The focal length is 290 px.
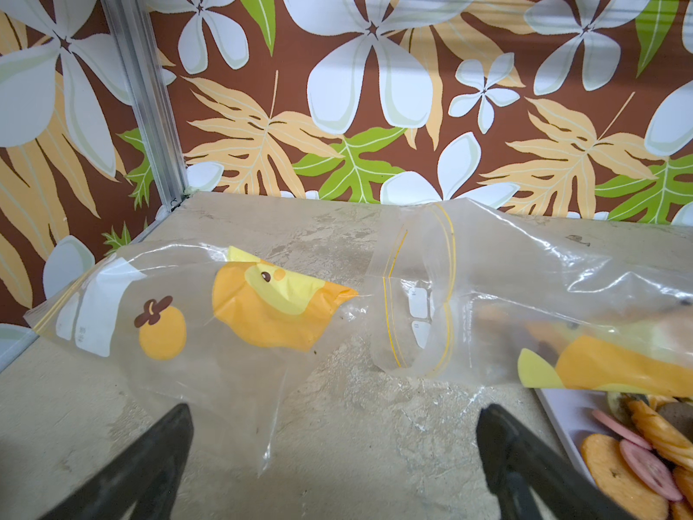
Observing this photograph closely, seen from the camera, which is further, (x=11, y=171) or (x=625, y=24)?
(x=625, y=24)

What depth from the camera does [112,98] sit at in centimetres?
37.3

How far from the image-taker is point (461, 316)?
197 millimetres

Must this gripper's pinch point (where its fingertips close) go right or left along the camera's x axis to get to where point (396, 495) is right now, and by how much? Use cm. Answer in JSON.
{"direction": "right", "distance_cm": 3.3}

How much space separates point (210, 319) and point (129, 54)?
42.3 cm

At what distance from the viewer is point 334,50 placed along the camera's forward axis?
40.0 cm

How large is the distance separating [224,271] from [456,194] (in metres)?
0.44

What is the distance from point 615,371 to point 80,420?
13.38 inches

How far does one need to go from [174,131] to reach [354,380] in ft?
1.50

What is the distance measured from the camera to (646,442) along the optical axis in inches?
7.21

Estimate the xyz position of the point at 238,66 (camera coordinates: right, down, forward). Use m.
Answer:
(-0.157, -0.261, 0.413)

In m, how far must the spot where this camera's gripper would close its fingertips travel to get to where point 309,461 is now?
0.12

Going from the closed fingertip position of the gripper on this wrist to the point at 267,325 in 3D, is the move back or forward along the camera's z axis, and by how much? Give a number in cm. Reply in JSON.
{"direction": "forward", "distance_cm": 5.6}

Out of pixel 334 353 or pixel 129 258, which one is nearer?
pixel 129 258

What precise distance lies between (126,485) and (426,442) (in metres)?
0.18

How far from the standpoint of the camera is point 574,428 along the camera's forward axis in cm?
20.8

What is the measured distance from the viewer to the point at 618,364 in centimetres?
17.4

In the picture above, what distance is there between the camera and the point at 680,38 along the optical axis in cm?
38.3

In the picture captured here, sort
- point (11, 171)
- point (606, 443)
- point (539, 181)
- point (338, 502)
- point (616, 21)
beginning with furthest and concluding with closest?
point (539, 181) > point (616, 21) > point (11, 171) > point (606, 443) > point (338, 502)

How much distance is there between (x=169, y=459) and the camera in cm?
8.1

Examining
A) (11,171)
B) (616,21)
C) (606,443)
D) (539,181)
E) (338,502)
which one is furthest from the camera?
(539,181)

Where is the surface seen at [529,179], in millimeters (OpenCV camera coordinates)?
(301, -125, 489)

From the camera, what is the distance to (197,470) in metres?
0.18

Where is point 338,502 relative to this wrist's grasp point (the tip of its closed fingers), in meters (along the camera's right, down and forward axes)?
(-0.002, 0.082, 0.074)

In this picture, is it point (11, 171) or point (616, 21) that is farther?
point (616, 21)

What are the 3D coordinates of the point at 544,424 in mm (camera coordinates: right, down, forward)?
(140, 109, 213)

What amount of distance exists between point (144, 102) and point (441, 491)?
0.54 m
